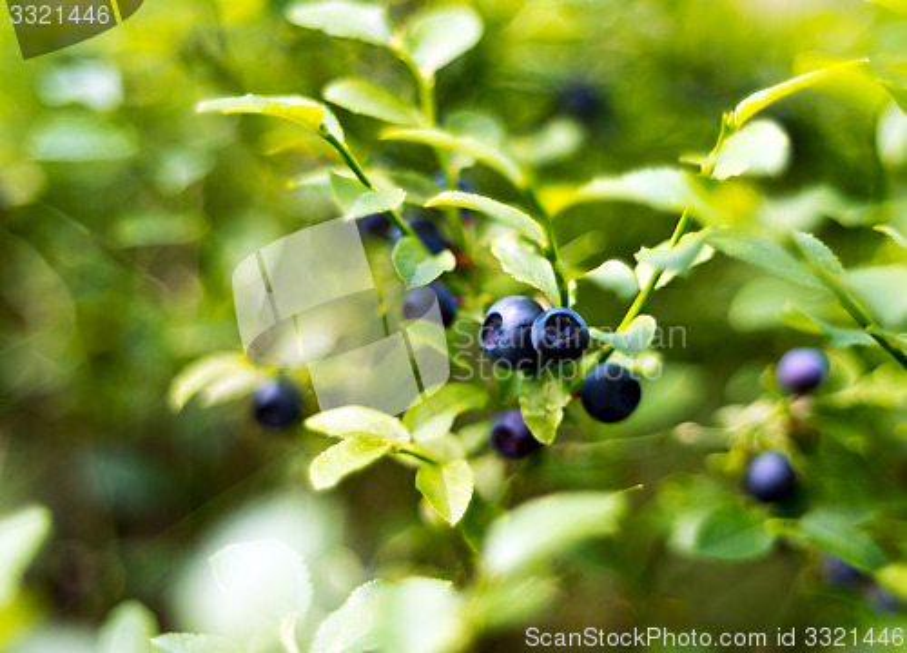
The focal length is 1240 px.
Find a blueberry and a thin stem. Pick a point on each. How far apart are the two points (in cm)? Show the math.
Blueberry: pixel (510, 332), depth: about 14.0 cm
Thin stem: pixel (439, 155), depth: about 17.0 cm
Difference across the image: about 2.6 cm
Depth difference = 17.0 - 14.0 = 3.0 cm
Distance = sqrt(difference across the image^2 + depth difference^2) = sqrt(2.6^2 + 3.0^2) = 4.0 cm
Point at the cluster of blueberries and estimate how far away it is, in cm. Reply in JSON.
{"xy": [541, 347], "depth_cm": 13.8}
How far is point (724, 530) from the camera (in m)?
0.174
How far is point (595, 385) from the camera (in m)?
0.147
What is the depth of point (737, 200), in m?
0.112
